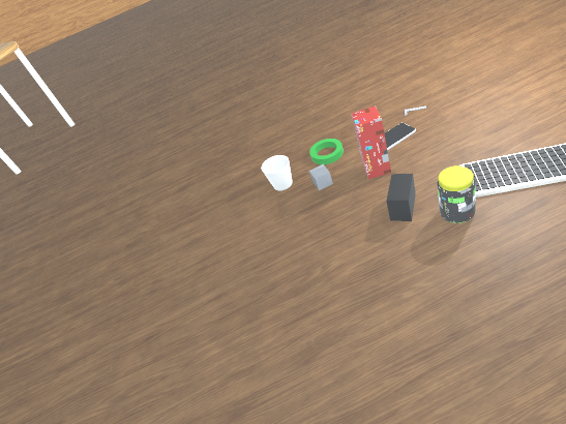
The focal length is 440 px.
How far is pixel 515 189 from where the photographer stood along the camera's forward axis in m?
1.115

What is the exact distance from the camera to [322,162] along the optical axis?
143.2 cm

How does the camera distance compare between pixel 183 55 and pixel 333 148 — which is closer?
pixel 333 148

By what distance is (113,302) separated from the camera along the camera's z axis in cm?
127.9

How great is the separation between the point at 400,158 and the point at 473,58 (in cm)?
60.5

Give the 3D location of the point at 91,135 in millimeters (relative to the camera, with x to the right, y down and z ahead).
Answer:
(-944, -376, 2162)

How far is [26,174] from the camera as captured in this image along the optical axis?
6.809 feet

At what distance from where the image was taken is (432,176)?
1.246m

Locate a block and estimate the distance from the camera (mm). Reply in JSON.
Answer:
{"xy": [321, 177], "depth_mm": 1324}

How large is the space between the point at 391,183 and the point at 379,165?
0.140 m

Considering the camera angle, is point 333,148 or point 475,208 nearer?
point 475,208

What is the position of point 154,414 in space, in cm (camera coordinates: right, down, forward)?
(-28.7, 45.2, 98.4)

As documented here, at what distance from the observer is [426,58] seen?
171.9 centimetres

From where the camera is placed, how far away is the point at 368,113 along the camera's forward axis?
121.5cm

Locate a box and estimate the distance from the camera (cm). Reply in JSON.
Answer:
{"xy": [400, 198], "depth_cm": 111.3}

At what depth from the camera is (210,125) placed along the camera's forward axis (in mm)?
1866

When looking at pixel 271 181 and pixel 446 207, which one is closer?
pixel 446 207

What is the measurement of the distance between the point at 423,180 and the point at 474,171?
0.136 metres

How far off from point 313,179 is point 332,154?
0.409 feet

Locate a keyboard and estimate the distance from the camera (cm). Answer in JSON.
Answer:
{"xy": [547, 164], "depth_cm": 112.2}
